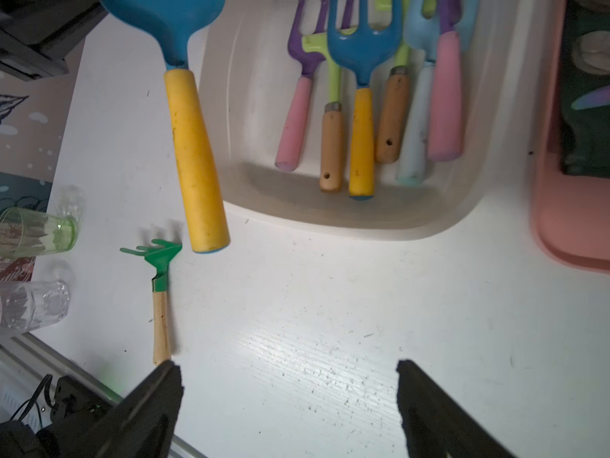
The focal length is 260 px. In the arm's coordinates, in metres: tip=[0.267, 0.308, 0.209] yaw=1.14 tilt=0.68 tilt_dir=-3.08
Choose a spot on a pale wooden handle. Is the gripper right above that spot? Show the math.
Pale wooden handle: at (333, 136)
Going straight down, the gripper lands at: (350, 300)
Gap right in the image ≈ -0.011 m
Gap up in the image ≈ 0.162 m
Image right, in the arm's axes = (cos(yaw), sin(yaw)) = (cos(1.14), sin(1.14)) = (0.418, 0.909)
Image up, in the arm's axes = (-sin(yaw), cos(yaw)) = (-0.909, 0.418)
Move = gap right × image right + gap up × image up = -0.011 × (0.418, 0.909) + 0.162 × (-0.909, 0.418) = (-0.152, 0.058) m
Goal = tip + move = (0.267, 0.308) + (-0.152, 0.058) = (0.115, 0.366) m
Length of the move = √((-0.152)² + 0.058²) = 0.163 m
Lined up (within 0.02 m)? 0.163 ≥ 0.02, so no
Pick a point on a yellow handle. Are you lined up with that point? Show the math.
Yellow handle: at (206, 221)
Going straight down, the gripper lands at: (350, 300)
Gap right in the image ≈ -0.055 m
Gap up in the image ≈ 0.058 m
Image right, in the arm's axes = (cos(yaw), sin(yaw)) = (cos(1.14), sin(1.14)) = (0.418, 0.909)
Image up, in the arm's axes = (-sin(yaw), cos(yaw)) = (-0.909, 0.418)
Move = gap right × image right + gap up × image up = -0.055 × (0.418, 0.909) + 0.058 × (-0.909, 0.418) = (-0.076, -0.026) m
Goal = tip + move = (0.267, 0.308) + (-0.076, -0.026) = (0.191, 0.282) m
Length of the move = √((-0.076)² + (-0.026)²) = 0.080 m
Lined up (within 0.02 m)? 0.080 ≥ 0.02, so no
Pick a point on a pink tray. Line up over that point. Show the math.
Pink tray: at (577, 218)
Going straight down, the gripper lands at: (350, 300)
Gap right in the image ≈ 0.190 m
Gap up in the image ≈ 0.075 m
Image right, in the arm's axes = (cos(yaw), sin(yaw)) = (cos(1.14), sin(1.14)) = (0.418, 0.909)
Image up, in the arm's axes = (-sin(yaw), cos(yaw)) = (-0.909, 0.418)
Move = gap right × image right + gap up × image up = 0.190 × (0.418, 0.909) + 0.075 × (-0.909, 0.418) = (0.011, 0.204) m
Goal = tip + move = (0.267, 0.308) + (0.011, 0.204) = (0.278, 0.512) m
Length of the move = √(0.011² + 0.204²) = 0.204 m
Lined up before the move (within 0.02 m)? 0.204 ≥ 0.02, so no
